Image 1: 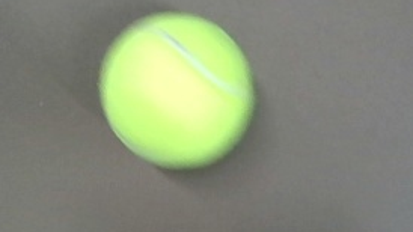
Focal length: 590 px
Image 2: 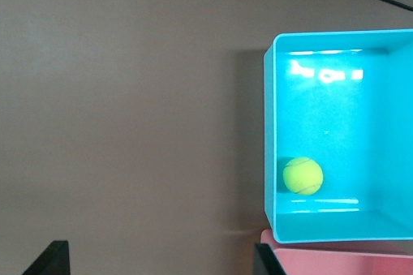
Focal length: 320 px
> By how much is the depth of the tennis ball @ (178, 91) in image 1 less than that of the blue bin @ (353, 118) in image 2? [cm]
31.4 cm.
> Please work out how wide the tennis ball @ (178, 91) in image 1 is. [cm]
Around 7.2 cm.
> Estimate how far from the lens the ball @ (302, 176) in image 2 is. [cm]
Around 52.8 cm.
